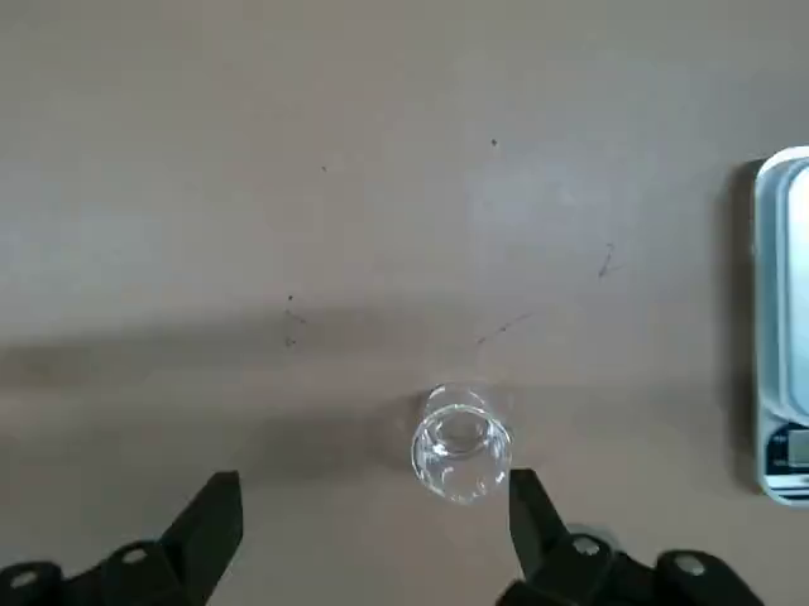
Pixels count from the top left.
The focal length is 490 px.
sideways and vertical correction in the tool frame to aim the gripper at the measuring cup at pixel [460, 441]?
4.2 cm to the right; 4.7 cm down
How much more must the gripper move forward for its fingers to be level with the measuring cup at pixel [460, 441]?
14.5 cm
